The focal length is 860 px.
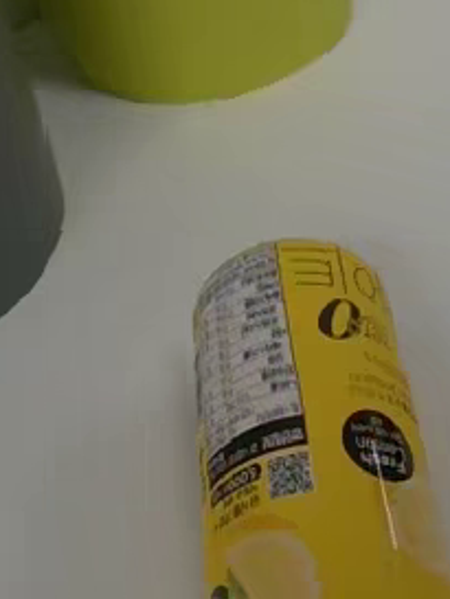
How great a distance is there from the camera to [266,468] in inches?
8.30

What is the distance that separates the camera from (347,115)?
1.328 ft

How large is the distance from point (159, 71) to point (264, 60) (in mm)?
51

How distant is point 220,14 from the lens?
0.404m

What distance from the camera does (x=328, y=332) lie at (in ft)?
0.778

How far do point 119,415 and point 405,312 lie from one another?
108 mm

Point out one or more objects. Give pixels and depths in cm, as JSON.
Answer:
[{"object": "PET bottle", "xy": [328, 540], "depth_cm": 19.3}]

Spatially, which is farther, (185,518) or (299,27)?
(299,27)

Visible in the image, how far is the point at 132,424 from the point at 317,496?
113mm

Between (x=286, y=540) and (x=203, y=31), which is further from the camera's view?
(x=203, y=31)

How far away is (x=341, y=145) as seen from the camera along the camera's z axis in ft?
1.277

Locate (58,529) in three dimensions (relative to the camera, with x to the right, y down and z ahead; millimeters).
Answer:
(-53, 74, 276)

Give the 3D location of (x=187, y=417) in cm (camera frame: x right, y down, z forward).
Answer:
(-1.3, 4.1, 29.7)

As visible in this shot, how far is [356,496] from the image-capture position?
7.91 inches

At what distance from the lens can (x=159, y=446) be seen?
0.291 metres

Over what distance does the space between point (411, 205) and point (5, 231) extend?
160 mm

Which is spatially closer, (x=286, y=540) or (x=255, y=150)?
(x=286, y=540)

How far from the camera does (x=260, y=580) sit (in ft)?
0.634
